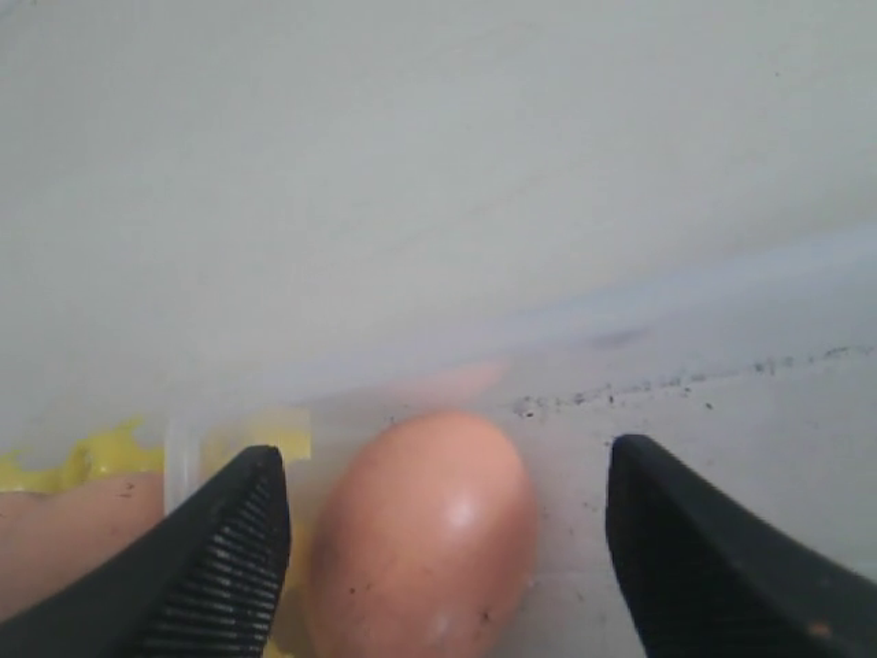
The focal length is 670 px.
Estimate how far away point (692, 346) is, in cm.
14.1
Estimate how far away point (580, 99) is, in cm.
16.8
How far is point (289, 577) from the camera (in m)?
0.142
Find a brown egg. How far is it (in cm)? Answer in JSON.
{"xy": [425, 549], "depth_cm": 12.1}
